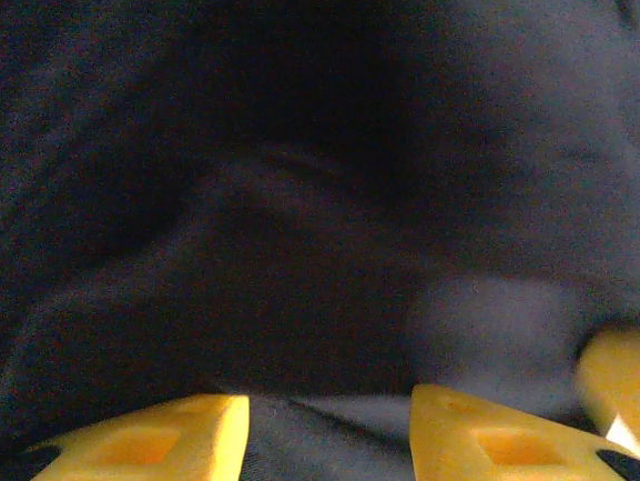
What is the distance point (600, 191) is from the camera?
0.13 m

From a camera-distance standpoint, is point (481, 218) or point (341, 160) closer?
point (341, 160)

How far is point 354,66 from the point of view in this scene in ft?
0.28

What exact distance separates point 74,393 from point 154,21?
0.07 m

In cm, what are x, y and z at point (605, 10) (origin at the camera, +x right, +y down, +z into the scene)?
(7.4, -5.9, 11.2)

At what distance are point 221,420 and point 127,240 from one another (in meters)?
0.04

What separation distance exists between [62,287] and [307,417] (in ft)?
0.19

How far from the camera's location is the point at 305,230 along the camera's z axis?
3.45 inches

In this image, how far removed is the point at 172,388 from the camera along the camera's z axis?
8.3 centimetres

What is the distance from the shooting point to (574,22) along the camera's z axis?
0.11 metres

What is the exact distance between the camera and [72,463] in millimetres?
60

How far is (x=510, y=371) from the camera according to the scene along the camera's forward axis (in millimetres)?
126

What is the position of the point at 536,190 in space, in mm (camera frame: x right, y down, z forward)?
(59, -14, 119)

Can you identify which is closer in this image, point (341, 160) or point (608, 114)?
point (341, 160)

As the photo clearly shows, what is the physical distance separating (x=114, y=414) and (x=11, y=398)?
0.02m

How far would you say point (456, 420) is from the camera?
73 mm

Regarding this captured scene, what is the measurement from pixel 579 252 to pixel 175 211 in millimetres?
115

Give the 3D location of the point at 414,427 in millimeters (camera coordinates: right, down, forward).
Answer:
(20, 39, 89)

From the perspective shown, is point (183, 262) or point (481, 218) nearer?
point (183, 262)

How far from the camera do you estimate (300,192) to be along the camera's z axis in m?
0.09

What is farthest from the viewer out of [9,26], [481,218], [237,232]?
[481,218]

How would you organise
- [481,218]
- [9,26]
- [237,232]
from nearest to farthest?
[9,26], [237,232], [481,218]

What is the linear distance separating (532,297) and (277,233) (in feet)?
0.26
